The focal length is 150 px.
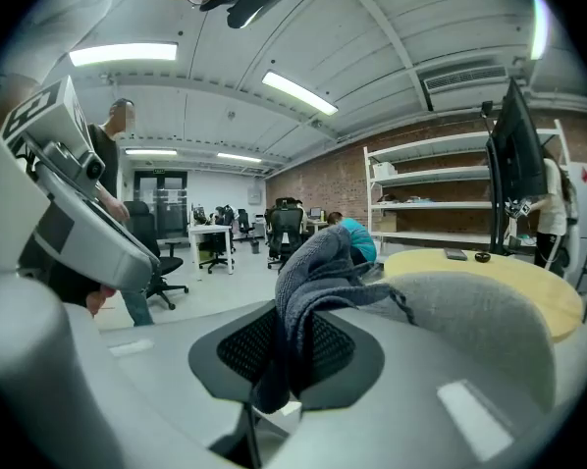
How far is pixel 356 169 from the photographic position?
2.88 meters

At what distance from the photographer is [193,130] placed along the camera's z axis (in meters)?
2.49

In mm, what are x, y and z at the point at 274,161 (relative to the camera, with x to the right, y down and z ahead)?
(-602, -2304, 4367)

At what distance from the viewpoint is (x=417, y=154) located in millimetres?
1789

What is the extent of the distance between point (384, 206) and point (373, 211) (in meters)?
0.66

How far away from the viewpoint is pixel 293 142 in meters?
3.58

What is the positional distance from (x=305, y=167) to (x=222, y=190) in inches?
122.19

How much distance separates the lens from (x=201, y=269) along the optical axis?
2358mm

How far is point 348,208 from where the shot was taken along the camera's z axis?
3.17 m

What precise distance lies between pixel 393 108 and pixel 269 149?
10.506 ft

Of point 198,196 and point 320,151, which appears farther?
point 198,196

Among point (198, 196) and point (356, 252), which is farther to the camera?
point (198, 196)

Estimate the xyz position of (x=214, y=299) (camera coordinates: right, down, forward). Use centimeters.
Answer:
(-88.1, 73.7, 148.0)

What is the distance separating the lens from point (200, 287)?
170.9 centimetres

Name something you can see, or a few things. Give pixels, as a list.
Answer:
- cloth (320, 276)

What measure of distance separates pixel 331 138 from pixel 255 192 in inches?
142.60

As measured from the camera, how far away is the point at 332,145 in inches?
126.33

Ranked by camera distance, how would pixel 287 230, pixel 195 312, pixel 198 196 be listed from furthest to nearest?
pixel 198 196
pixel 287 230
pixel 195 312
